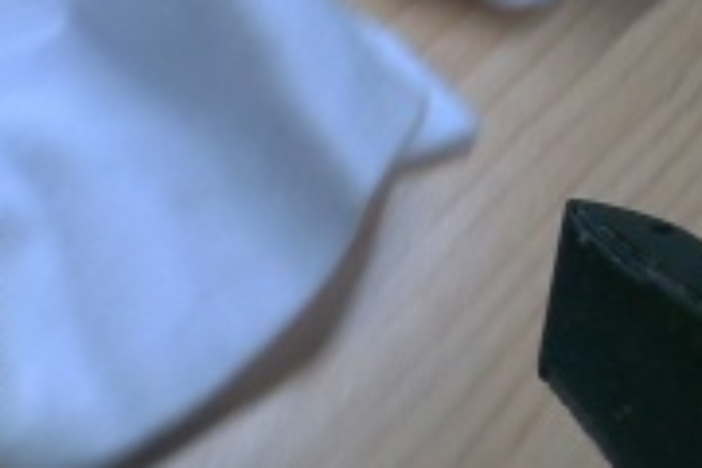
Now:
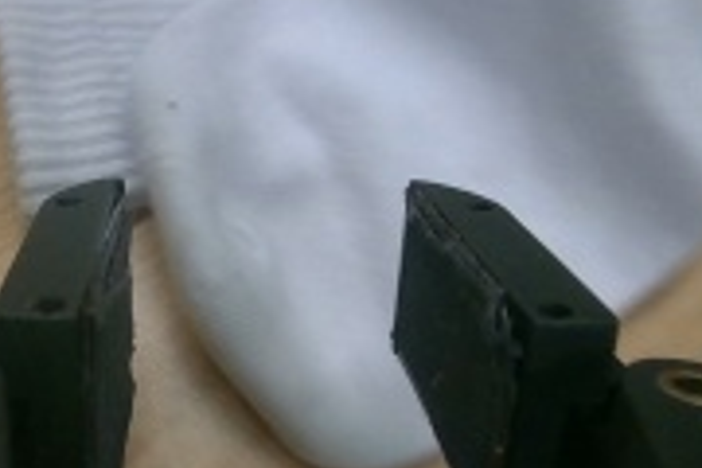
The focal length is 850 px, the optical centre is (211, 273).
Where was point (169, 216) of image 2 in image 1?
out of view
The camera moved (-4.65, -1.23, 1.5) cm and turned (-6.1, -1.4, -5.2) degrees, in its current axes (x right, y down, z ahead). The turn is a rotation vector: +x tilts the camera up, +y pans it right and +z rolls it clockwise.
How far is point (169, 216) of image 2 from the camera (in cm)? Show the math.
Same point in image 1: out of view, so can't triangulate
Depth by eye ≈ 13.9 cm
